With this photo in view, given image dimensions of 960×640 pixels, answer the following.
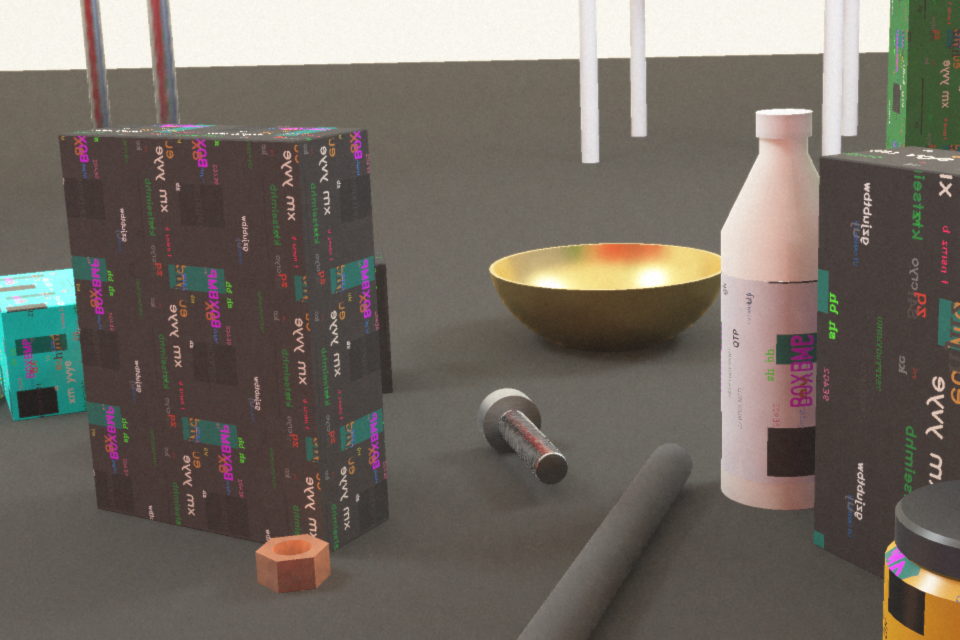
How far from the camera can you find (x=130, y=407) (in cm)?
81.0

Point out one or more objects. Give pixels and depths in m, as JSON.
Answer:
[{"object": "box", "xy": [230, 326], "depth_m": 0.758}, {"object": "nut", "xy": [293, 563], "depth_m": 0.713}]

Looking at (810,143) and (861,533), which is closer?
(861,533)

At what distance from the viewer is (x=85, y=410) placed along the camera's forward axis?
1.04m

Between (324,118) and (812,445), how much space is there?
2615mm

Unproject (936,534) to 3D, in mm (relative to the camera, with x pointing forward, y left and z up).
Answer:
(496, -157, -74)

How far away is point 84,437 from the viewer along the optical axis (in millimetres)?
981

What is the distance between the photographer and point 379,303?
1.04 metres

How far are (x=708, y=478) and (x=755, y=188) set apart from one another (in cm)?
18.1

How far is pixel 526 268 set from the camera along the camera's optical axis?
1.24 metres

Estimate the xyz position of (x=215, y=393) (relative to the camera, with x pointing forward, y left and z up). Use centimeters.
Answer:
(77.4, 14.2, -3.9)

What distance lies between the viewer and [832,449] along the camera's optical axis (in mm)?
725

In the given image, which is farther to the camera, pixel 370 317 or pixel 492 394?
pixel 492 394

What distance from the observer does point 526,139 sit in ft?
8.86

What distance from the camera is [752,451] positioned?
31.47 inches

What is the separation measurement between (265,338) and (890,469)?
319 millimetres

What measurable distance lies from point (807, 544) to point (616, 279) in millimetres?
536

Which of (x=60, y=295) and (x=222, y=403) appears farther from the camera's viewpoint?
(x=60, y=295)
